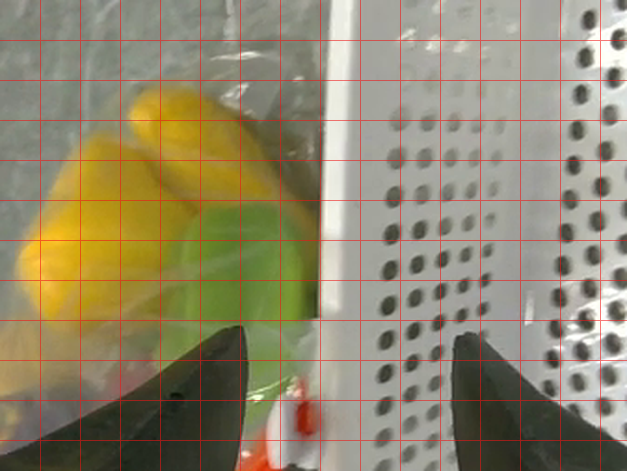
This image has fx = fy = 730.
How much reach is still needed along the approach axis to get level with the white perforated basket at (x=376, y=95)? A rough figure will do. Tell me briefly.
Close to 3 inches.

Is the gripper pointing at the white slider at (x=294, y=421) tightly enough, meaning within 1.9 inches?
no

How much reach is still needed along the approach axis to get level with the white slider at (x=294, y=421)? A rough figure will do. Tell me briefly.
Still 1 inch.

